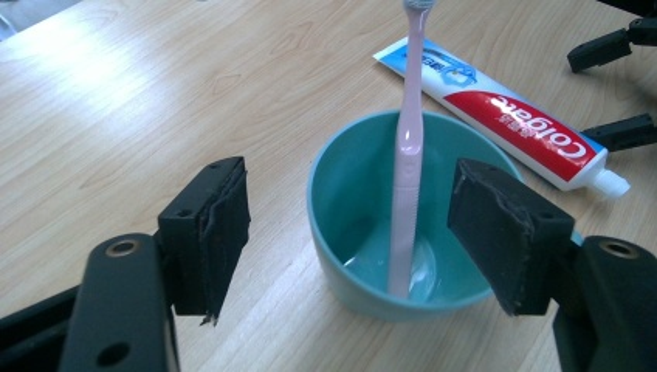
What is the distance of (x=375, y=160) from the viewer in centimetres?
17.8

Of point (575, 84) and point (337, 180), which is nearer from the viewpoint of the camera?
point (337, 180)

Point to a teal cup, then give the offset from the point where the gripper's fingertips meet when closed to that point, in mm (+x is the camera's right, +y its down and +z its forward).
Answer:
(364, 296), offset (3, 39, 11)

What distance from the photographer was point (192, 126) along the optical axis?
27.6cm

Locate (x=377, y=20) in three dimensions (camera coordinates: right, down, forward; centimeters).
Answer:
(5.0, -16.9, 34.3)

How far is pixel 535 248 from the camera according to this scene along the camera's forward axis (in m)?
0.07

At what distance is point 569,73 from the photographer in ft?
1.01

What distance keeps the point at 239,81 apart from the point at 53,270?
0.648ft

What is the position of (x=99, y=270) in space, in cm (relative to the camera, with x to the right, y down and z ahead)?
(-4.4, 1.6, 6.4)

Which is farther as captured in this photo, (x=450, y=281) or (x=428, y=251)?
(x=428, y=251)

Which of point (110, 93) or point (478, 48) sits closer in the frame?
point (110, 93)

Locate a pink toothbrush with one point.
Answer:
(406, 140)

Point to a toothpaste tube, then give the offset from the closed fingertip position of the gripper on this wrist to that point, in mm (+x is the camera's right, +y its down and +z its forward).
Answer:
(513, 117), offset (124, -52, 131)

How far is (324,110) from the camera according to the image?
0.28m

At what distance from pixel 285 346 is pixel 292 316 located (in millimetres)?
17

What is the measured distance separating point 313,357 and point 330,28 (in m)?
0.29

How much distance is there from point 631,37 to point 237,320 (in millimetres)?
372

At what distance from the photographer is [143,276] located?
0.06 metres

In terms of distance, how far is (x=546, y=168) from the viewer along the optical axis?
234 millimetres

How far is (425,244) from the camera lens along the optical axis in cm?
21.8
